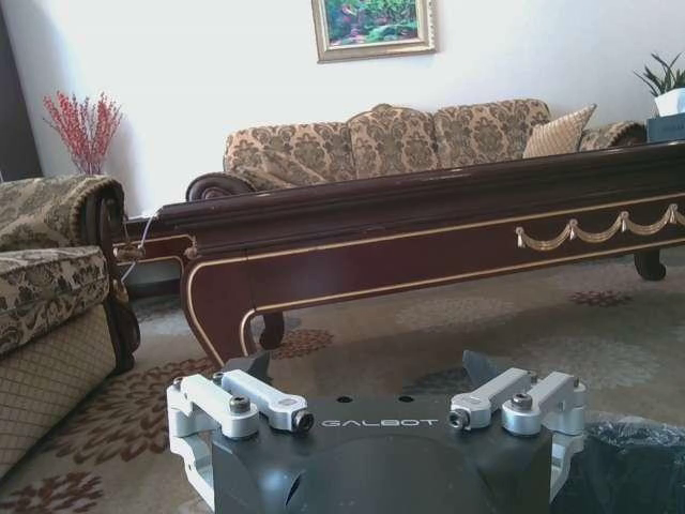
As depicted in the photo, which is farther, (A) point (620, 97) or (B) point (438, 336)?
(A) point (620, 97)

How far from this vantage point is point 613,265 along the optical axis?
1.985m

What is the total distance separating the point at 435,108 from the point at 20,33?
8.444ft

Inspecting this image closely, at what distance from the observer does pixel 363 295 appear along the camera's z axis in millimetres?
766

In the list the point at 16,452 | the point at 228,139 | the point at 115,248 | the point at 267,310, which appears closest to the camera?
the point at 267,310

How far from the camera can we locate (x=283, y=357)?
4.493 feet

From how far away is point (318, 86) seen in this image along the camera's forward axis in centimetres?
274.3

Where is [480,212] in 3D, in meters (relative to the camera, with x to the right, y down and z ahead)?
(0.247, -0.091, 0.769)

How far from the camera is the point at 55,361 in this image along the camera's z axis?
1009 mm

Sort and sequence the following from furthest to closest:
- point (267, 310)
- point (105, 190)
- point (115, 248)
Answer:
point (115, 248) → point (105, 190) → point (267, 310)

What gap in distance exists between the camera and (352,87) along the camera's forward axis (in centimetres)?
277.2

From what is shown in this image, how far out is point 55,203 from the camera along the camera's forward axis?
121.6 cm

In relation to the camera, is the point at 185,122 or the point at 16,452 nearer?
the point at 16,452

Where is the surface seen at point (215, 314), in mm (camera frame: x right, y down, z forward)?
(-224, 90, 731)

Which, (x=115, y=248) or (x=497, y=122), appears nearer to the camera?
(x=115, y=248)

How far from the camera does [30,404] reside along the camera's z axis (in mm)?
898

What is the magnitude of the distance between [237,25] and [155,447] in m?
2.559

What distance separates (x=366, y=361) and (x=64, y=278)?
811mm

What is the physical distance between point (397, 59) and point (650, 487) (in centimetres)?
287.7

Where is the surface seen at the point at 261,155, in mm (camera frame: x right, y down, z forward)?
(-479, -616, 2431)

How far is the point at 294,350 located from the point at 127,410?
1.695 feet

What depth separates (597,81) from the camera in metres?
2.973

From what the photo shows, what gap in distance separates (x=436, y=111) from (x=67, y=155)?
2314 mm
